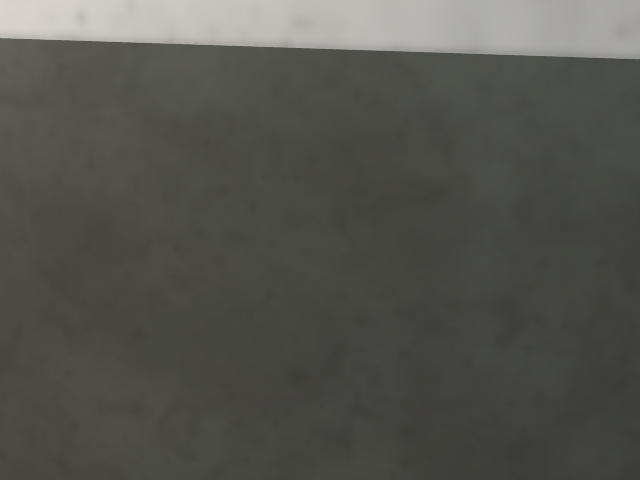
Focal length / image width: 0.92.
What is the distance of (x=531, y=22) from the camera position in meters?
0.434

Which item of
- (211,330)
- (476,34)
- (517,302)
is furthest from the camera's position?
(211,330)

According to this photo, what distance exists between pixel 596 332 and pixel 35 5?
521 millimetres

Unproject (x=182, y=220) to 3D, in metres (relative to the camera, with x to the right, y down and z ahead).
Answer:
(-0.115, -0.016, 0.496)

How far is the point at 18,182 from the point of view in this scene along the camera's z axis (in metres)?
0.510

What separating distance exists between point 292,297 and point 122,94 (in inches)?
8.52

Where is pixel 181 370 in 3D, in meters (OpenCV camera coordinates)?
(-0.122, 0.115, 0.524)

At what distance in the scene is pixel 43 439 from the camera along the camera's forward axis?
55.7cm

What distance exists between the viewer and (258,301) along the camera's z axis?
1.644ft

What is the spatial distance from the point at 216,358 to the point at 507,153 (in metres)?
0.295

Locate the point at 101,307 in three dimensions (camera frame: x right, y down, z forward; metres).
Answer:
(-0.192, 0.059, 0.522)

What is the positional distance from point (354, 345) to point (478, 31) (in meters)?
0.265

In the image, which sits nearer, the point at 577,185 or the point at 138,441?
the point at 577,185

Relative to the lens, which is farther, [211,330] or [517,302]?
[211,330]

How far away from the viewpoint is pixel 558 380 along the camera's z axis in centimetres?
47.9

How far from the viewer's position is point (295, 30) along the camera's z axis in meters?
0.458

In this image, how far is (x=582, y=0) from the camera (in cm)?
42.7

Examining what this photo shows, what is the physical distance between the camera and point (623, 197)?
44.5cm

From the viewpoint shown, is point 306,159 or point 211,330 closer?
point 306,159

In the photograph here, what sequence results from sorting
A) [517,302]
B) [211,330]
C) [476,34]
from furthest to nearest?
[211,330], [517,302], [476,34]

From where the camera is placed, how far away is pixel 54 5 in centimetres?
48.0

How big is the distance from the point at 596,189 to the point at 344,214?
0.192 metres

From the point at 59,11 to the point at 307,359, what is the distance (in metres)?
0.351
